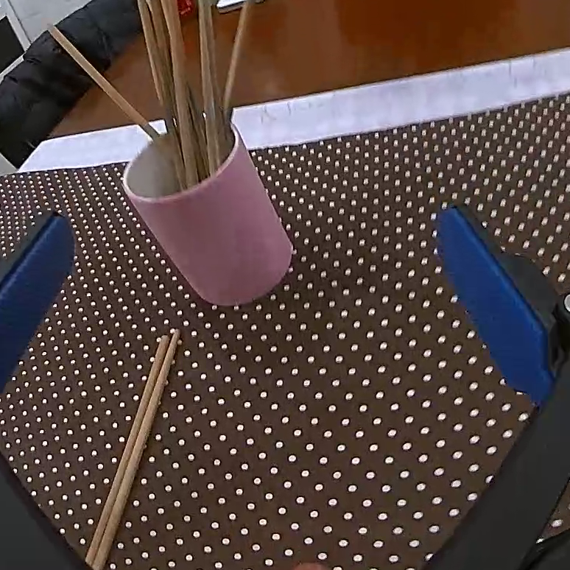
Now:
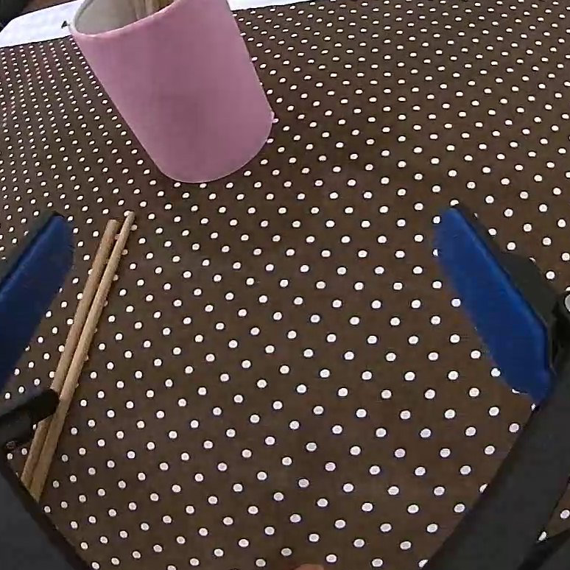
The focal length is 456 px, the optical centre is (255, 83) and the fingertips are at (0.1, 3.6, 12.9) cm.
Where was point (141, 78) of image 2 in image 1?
[186, 230]
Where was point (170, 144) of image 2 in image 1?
[207, 276]
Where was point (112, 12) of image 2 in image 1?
[154, 168]
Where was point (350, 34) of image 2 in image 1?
[355, 172]
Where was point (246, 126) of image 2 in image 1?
[270, 259]
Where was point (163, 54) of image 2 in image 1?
[204, 213]
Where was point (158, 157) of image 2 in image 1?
[196, 284]
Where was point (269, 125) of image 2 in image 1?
[289, 256]
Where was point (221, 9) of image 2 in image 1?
[251, 179]
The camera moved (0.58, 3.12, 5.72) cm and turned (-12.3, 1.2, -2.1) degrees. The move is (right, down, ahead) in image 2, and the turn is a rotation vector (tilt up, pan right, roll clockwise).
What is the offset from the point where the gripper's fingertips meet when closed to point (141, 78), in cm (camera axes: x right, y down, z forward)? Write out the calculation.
In image 1: (186, 230)
Lens distortion: too large to triangulate
Depth: about 21.0 cm
Right of the camera: about -5.4 cm
Down from the camera: about -0.2 cm
Offset = (right, down, depth) - fingertips = (-5.4, -0.2, 21.0) - (0.1, 3.6, 12.9) = (-5.5, -3.8, 8.1) cm
Between the fingers? no
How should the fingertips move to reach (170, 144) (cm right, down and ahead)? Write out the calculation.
In image 1: (207, 276)
Lens distortion: too large to triangulate
Depth: about 24.2 cm
Right of the camera = (x - centre x) * depth / focal length = (170 - 255) * 24.2 / 456 = -4.5 cm
Down from the camera = (y - centre y) * depth / focal length = (144 - 83) * 24.2 / 456 = 3.2 cm
Offset = (right, down, depth) - fingertips = (-4.5, 3.2, 24.2) - (0.1, 3.6, 12.9) = (-4.6, -0.4, 11.3) cm
Between the fingers? no
